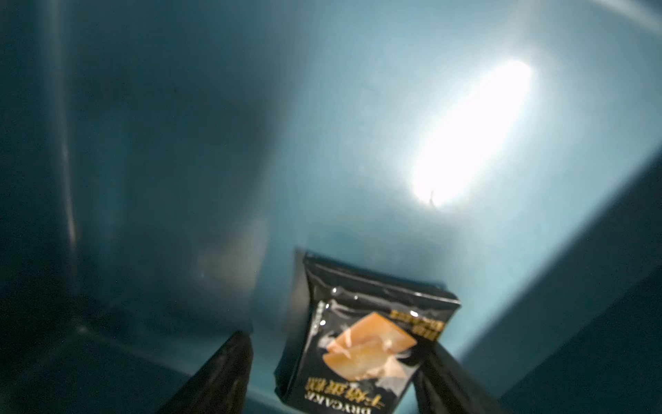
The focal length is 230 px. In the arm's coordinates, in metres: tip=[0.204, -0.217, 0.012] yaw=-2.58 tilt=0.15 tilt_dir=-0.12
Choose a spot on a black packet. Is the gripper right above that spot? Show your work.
Black packet: pixel (371, 325)
Spot straight below the gripper: (329, 340)
Offset right in the image ~ 0.015 m
Offset up in the image ~ 0.021 m
Image right, in the arm's axes = (cos(yaw), sin(yaw)) = (cos(-2.58), sin(-2.58)) = (-0.846, -0.533)
Image up, in the arm's axes = (-sin(yaw), cos(yaw)) = (0.533, -0.846)
Move = offset right * image right + offset up * image up = 0.015 * (-0.846, -0.533) + 0.021 * (0.533, -0.846) = (-0.001, -0.026) m
Target = tip + move = (0.204, -0.217) + (-0.001, -0.026) = (0.203, -0.243) m
Length of the move = sqrt((-0.001)**2 + (-0.026)**2) = 0.026 m
Lined up (within 0.02 m)? 0.026 >= 0.02, so no
